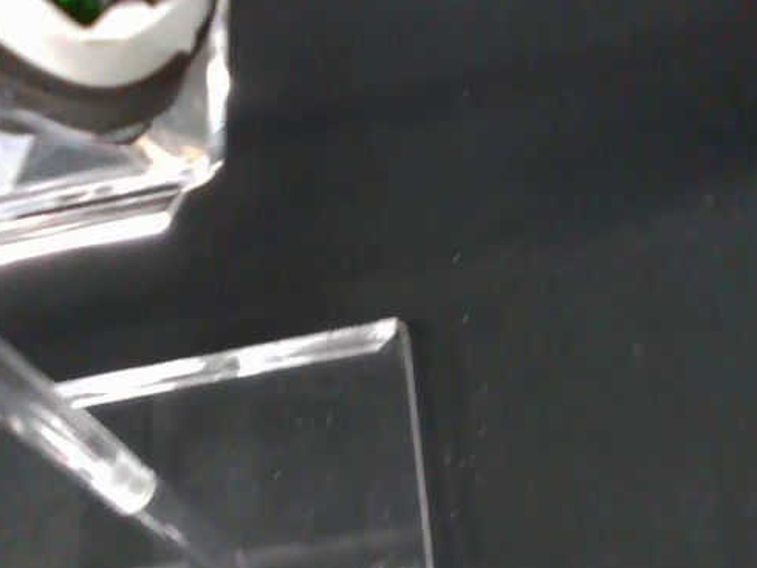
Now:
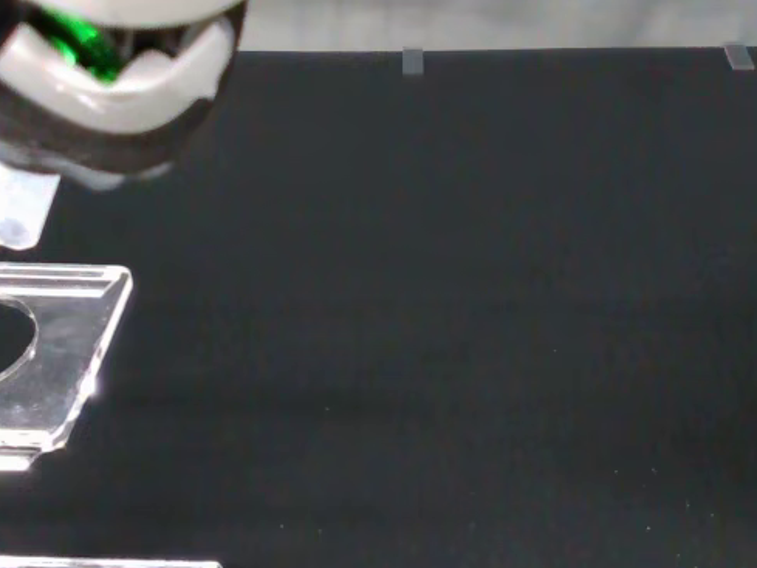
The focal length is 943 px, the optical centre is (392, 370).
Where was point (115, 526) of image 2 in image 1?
[249, 308]
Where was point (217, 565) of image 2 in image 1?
[395, 324]
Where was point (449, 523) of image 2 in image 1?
[679, 204]
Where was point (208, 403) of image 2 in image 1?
[311, 129]
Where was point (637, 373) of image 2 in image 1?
out of view
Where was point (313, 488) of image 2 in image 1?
[482, 203]
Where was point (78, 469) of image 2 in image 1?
[180, 249]
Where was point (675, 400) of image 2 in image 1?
out of view
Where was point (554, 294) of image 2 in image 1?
out of view
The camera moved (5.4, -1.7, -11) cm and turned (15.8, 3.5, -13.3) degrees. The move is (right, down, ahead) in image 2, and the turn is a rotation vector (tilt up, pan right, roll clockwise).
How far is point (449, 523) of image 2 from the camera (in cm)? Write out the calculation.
In image 1: (679, 204)
Lens distortion: small
With the camera's turn undone = (679, 204) rotated by (-15.8, -3.5, 13.3) degrees = (617, 527)
Shift in x = 617 - 449 = 168 px
Pixels from centre = 617 - 392 = 225 px
Depth = (focal length * move right - pixels from centre * move ahead) / shift = (943 * 5.4 - 225 * (-11)) / 168 = (5092.2 - (-2475)) / 168 = 7567.2 / 168 = 45.0 cm
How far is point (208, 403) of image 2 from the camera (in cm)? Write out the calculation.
In image 1: (311, 129)
Lens distortion: small
With the camera's turn undone = (311, 129) rotated by (-15.8, -3.5, 13.3) degrees = (283, 373)
Shift in x = 283 - 208 = 75 px
Pixels from centre = 283 - 392 = -109 px
Depth = (focal length * move right - pixels from centre * move ahead) / shift = (943 * 5.4 - (-109) * (-11)) / 75 = (5092.2 - 1199) / 75 = 3893.2 / 75 = 51.9 cm
